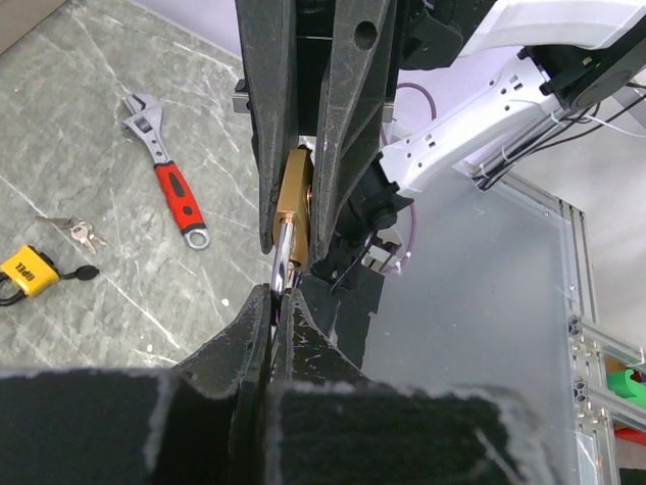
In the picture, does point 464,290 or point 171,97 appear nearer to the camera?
point 171,97

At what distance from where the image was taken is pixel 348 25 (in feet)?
0.51

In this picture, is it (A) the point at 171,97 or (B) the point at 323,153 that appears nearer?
(B) the point at 323,153

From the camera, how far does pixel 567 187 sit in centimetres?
99.7

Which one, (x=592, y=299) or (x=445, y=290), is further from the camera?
(x=592, y=299)

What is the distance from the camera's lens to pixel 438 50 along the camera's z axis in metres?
0.29

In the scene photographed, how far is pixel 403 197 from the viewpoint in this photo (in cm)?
56.6

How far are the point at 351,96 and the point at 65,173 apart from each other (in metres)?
0.50

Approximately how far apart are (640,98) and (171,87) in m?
0.71

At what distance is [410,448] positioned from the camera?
3.1cm

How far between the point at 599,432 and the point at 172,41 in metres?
0.94

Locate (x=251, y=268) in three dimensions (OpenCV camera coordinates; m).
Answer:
(-0.096, 0.034, 0.588)

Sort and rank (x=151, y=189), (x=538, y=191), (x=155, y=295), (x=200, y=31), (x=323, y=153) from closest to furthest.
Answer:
1. (x=323, y=153)
2. (x=155, y=295)
3. (x=151, y=189)
4. (x=200, y=31)
5. (x=538, y=191)

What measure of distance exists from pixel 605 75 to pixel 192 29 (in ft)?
2.14

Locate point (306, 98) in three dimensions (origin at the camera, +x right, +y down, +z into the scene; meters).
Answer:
(-0.008, -0.065, 0.201)

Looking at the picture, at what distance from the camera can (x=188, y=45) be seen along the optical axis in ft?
2.37

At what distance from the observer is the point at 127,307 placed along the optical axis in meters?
0.50

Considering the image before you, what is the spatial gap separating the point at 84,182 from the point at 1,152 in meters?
0.10

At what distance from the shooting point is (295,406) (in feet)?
0.11

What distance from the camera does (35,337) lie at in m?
0.44

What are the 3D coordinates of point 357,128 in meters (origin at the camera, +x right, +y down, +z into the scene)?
(0.014, -0.047, 0.183)

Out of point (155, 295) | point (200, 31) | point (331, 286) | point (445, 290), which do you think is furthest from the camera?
point (200, 31)

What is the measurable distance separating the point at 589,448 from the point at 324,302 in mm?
489
